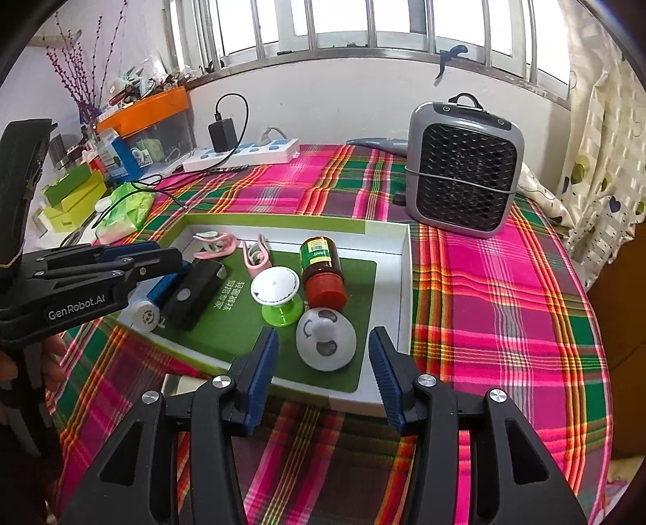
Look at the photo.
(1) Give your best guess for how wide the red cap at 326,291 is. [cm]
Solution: approx. 2.7 cm
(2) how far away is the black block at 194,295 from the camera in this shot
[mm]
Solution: approx. 179 mm
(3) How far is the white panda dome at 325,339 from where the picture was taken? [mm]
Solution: approx. 147 mm
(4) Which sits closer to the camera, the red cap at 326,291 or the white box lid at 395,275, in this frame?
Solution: the red cap
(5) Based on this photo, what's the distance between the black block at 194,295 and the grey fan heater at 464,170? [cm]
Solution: approx. 25.5 cm
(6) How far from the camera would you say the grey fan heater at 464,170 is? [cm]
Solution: approx. 18.4 cm
